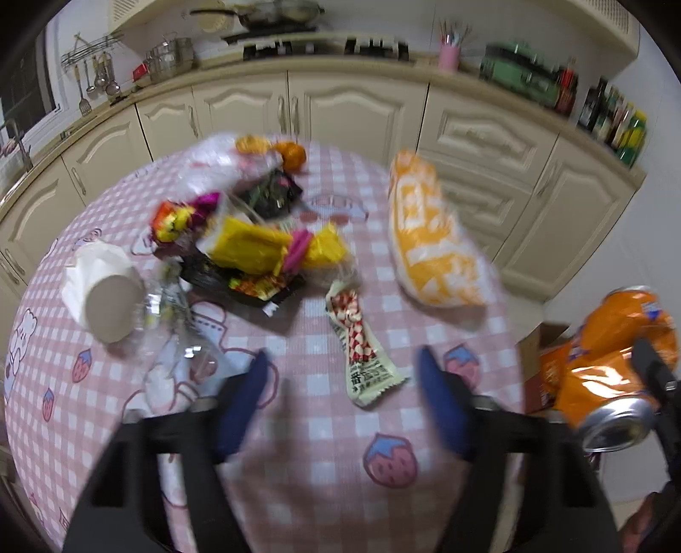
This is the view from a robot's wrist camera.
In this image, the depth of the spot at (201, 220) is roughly 0.17 m.
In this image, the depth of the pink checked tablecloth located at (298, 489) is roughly 0.10 m.
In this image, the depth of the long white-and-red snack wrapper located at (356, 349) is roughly 0.14 m.
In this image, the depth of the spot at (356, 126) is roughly 0.68 m.
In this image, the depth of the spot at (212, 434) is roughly 0.06 m.
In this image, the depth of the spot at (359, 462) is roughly 0.11 m.
